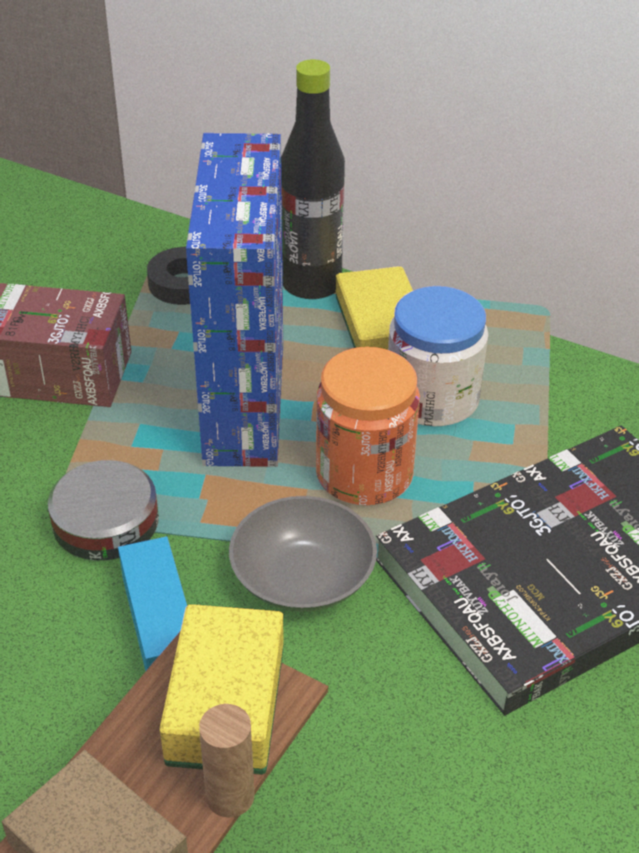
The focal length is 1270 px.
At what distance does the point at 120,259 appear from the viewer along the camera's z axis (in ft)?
4.253

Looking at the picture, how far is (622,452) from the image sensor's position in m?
1.058

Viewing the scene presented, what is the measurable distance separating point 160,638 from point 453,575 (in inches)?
8.86

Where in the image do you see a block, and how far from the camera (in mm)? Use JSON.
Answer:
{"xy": [152, 595], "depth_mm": 930}

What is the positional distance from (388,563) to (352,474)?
79mm

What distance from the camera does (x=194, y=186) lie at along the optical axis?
1684mm

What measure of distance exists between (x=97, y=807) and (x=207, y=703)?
88 millimetres

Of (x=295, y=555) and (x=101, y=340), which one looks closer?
(x=295, y=555)

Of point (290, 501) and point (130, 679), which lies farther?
point (290, 501)

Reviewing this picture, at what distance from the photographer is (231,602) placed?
38.29 inches

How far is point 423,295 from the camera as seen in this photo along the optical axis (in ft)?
3.587

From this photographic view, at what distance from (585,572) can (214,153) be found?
439 millimetres

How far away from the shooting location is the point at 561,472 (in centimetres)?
104.0

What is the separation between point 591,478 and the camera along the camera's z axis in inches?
40.75

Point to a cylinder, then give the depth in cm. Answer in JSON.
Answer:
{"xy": [227, 760], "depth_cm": 71.6}

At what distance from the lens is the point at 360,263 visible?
162.6 cm

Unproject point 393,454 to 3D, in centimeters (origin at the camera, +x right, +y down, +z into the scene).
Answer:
(5.9, 2.2, 100.6)

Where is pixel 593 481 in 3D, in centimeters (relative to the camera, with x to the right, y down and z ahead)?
(22.3, 4.5, 103.2)

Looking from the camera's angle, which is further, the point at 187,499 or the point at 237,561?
the point at 187,499
